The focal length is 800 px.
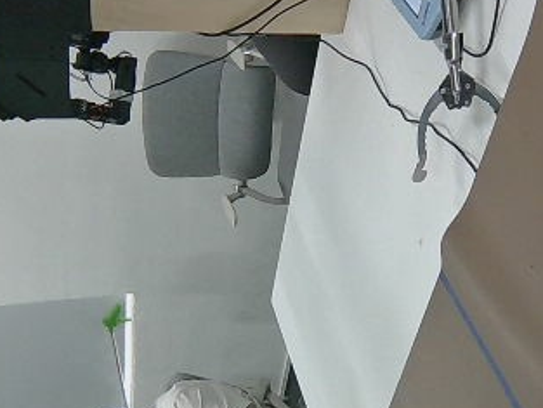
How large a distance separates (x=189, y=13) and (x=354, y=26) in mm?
254

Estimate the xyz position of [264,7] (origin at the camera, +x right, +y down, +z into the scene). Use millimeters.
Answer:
(-10, -305, 1259)

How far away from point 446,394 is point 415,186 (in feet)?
1.152

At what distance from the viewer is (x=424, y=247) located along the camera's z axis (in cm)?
107.4

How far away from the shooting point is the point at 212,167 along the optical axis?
9.257ft

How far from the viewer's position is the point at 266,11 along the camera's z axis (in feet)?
4.140

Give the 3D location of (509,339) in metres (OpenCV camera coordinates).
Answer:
(0.212, 0.121, 0.699)

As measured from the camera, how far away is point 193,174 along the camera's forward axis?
281.6 cm

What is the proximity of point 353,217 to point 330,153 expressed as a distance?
5.49 inches

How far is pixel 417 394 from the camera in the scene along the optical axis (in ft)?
2.916

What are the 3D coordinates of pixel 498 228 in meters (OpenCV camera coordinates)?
(0.203, 0.022, 0.703)

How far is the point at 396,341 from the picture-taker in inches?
46.47

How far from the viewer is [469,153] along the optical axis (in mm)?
944

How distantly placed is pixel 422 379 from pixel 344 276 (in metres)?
0.503

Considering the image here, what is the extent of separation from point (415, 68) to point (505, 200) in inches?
16.40

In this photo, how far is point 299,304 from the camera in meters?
1.626

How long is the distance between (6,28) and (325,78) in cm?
51.7

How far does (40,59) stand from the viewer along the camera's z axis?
1230mm
